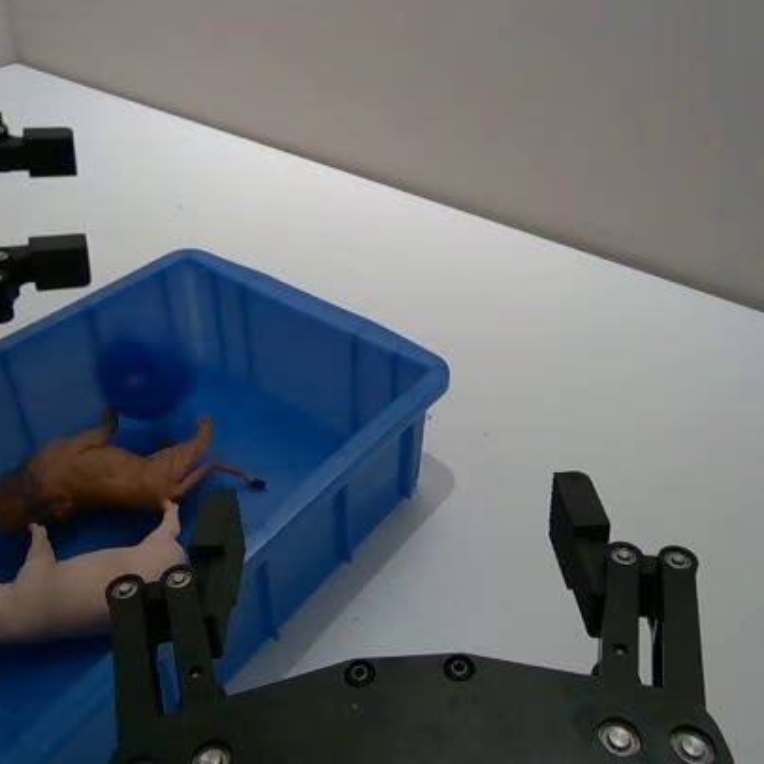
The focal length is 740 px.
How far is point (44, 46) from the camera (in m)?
0.883
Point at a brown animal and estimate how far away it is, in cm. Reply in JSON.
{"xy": [96, 477], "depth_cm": 32.9}
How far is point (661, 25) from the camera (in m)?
0.467
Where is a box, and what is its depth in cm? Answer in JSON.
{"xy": [341, 354], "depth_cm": 36.8}
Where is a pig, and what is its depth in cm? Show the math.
Location: (47, 595)
Edges: (42, 526), (78, 637)
Size in the image = √((78 - 42)² + (637 - 526)²) = 117 px
Real size ≈ 4.8 cm
Distance = focal length × real size / size in the image = 740 × 4.8 / 117 = 30.4 cm
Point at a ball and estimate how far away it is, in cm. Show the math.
Location: (136, 373)
Edges: (98, 378), (192, 378)
Size in the image = 192 - 98 = 94 px
Real size ≈ 4.7 cm
Distance = focal length × real size / size in the image = 740 × 4.7 / 94 = 37.0 cm
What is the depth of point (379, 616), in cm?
31.2
